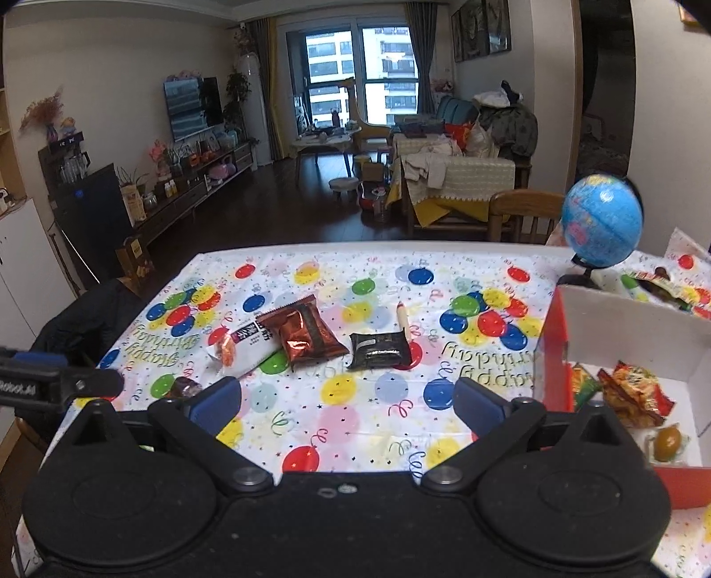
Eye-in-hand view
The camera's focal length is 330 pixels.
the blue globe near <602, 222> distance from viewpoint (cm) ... 34
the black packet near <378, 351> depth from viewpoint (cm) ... 39
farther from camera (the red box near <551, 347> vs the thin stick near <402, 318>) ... thin stick
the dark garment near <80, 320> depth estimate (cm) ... 52
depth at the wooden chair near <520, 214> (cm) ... 83
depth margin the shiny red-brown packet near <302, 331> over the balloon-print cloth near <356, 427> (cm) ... 7
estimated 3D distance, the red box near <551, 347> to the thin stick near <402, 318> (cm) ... 21
